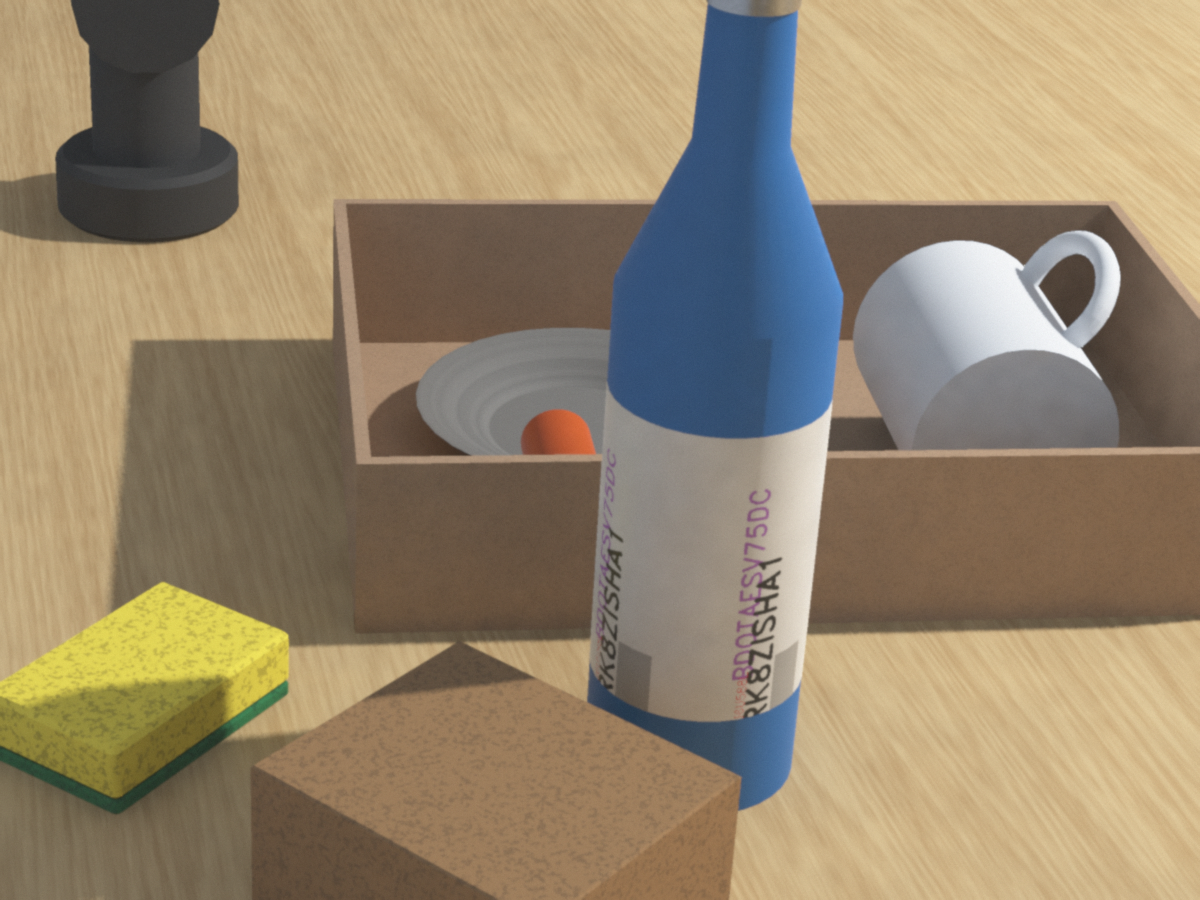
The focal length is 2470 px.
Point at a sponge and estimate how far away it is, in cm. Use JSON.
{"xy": [140, 696], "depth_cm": 86.5}
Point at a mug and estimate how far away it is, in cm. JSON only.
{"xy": [986, 350], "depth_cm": 101.3}
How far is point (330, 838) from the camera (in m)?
0.754
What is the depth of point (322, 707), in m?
0.915
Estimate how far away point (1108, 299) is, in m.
1.033
